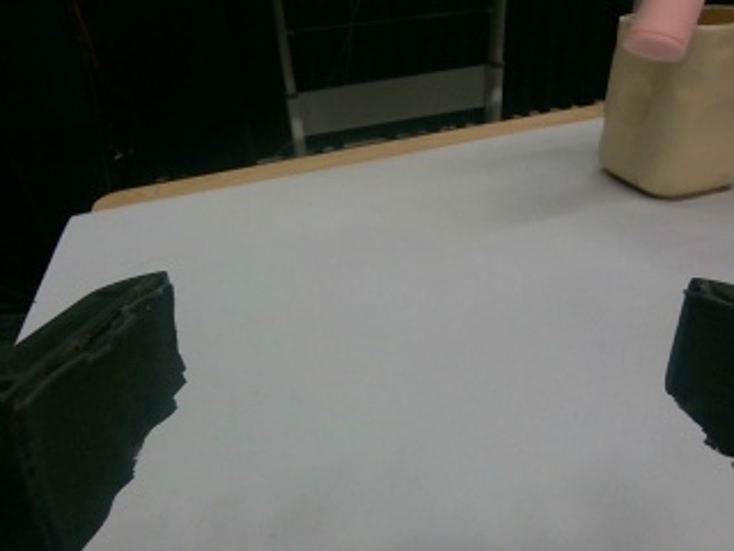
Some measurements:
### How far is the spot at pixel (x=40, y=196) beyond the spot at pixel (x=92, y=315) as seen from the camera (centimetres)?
114.3 centimeters

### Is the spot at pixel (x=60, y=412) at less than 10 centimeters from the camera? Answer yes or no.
Yes

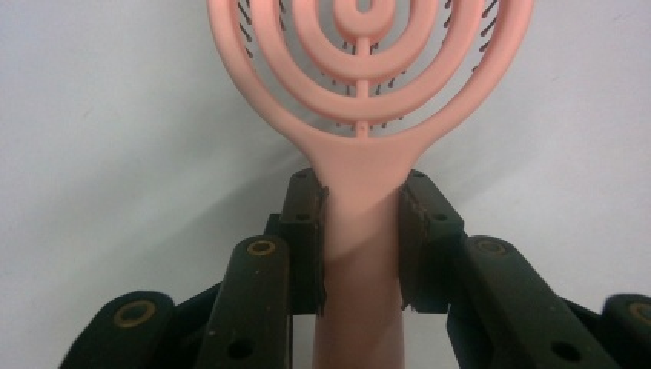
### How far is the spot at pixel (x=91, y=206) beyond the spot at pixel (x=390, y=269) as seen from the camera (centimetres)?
6.3 centimeters

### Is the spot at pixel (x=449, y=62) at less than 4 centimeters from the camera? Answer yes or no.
No

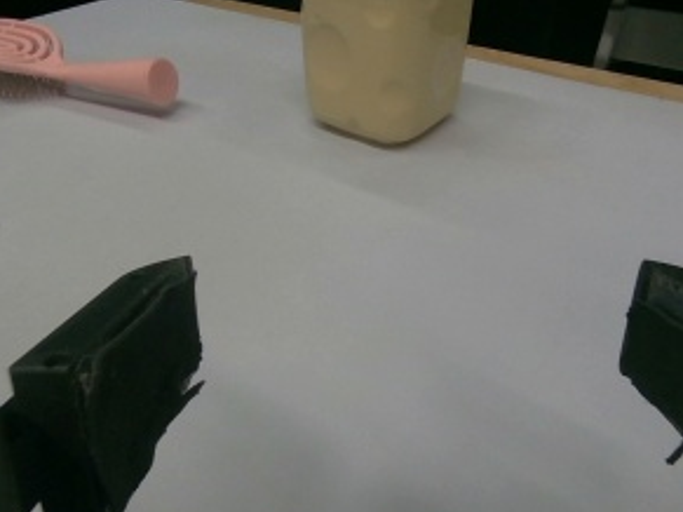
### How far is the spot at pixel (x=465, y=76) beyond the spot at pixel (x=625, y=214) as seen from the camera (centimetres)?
15.2 centimeters

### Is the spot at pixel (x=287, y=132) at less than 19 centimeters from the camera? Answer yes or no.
No

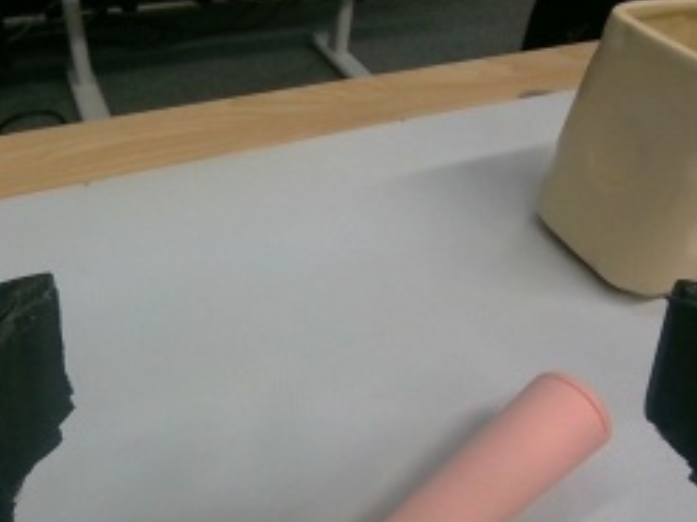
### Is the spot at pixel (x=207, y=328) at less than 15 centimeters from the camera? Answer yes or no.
No

